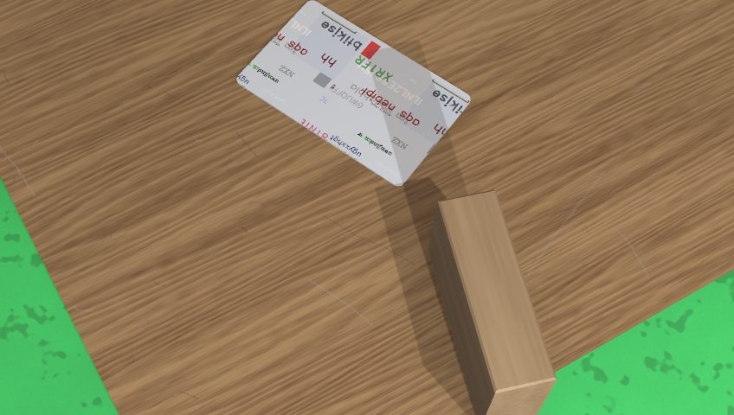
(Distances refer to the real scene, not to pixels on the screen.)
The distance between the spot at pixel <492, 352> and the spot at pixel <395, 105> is 13 cm.
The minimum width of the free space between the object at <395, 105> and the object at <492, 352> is 3 cm.
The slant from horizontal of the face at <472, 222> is 0 degrees.
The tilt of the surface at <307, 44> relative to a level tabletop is 0 degrees.
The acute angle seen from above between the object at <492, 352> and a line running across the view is 77 degrees.
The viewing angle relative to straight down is 27 degrees.
